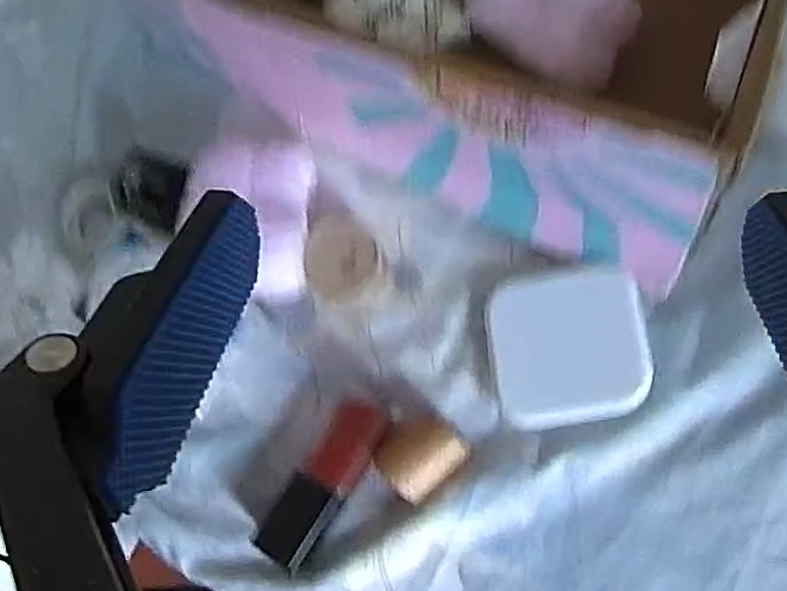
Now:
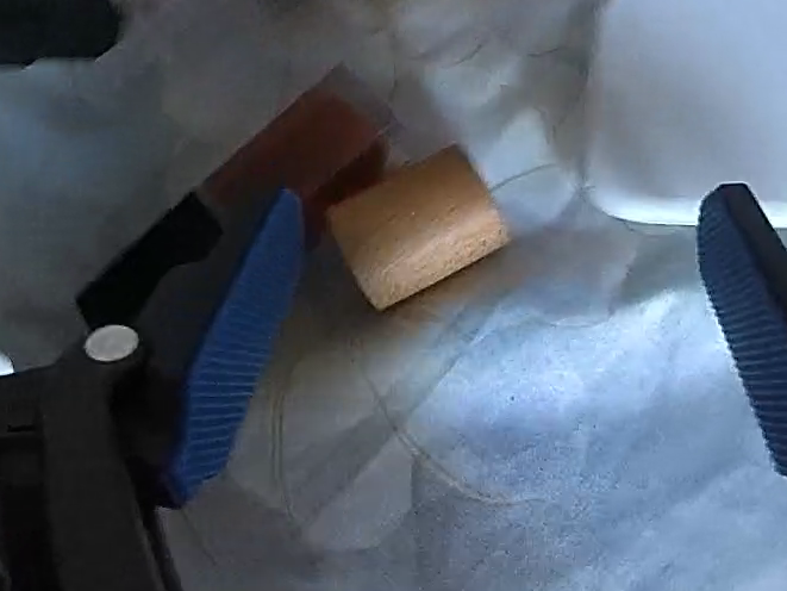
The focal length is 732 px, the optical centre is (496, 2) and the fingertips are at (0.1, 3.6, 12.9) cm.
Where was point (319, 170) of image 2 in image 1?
[363, 441]
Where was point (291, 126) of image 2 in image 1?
[338, 423]
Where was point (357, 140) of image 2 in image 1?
[377, 419]
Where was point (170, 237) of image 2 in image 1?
[295, 498]
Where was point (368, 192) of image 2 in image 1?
[391, 443]
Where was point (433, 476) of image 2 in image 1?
[470, 571]
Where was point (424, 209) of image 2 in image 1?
[423, 446]
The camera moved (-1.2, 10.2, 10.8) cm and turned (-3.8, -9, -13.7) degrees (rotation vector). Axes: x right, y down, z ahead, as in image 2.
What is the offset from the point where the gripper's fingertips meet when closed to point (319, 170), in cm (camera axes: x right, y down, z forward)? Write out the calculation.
Same point in image 1: (363, 441)
Lens distortion: too large to triangulate
Depth by eye ≈ 14.4 cm
Right of the camera ≈ -3.6 cm
Down from the camera ≈ 3.5 cm
Offset = (right, down, depth) − fingertips = (-3.6, 3.5, 14.4) − (0.1, 3.6, 12.9) = (-3.7, -0.1, 1.5) cm
If I closed now, would that point be between the fingertips? maybe
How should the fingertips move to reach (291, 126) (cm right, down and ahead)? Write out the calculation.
Same point in image 1: (338, 423)
Lens distortion: too large to triangulate
Depth by eye ≈ 14.8 cm
Right of the camera ≈ -4.3 cm
Down from the camera ≈ 2.6 cm
Offset = (right, down, depth) − fingertips = (-4.3, 2.6, 14.8) − (0.1, 3.6, 12.9) = (-4.4, -1.0, 1.9) cm
If I closed now, would that point be between the fingertips? no
